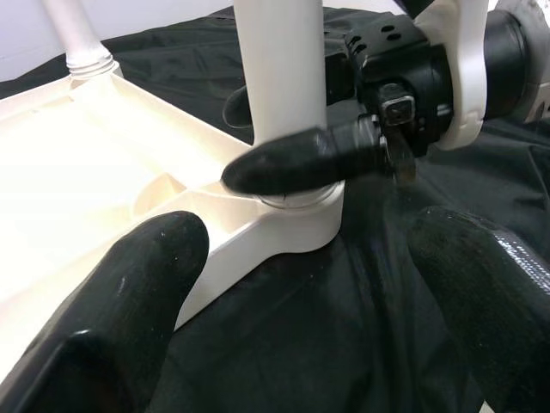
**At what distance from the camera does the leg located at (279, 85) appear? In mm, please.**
roughly 149 mm

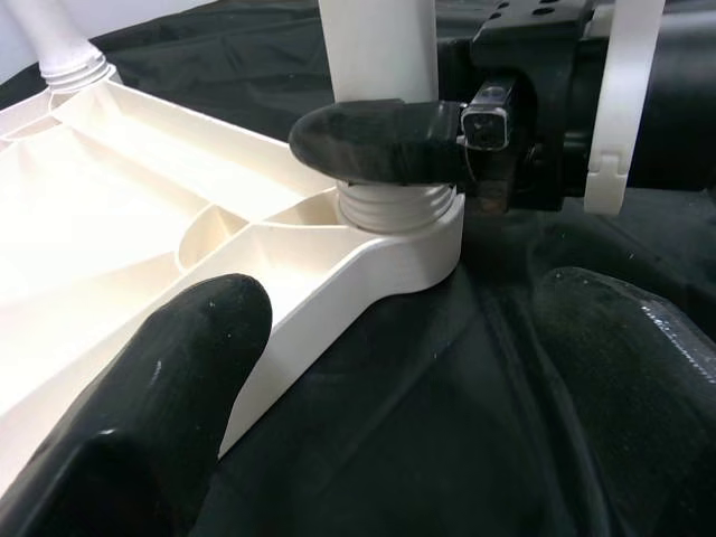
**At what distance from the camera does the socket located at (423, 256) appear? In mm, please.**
roughly 185 mm

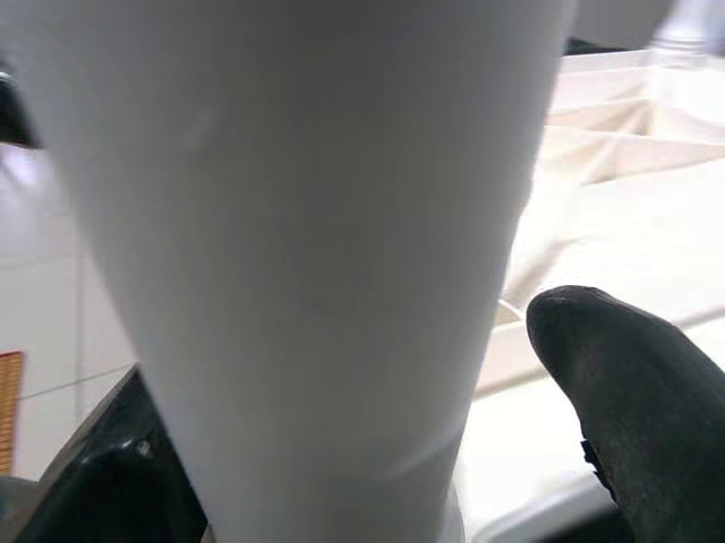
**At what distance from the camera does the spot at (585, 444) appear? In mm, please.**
roughly 85 mm

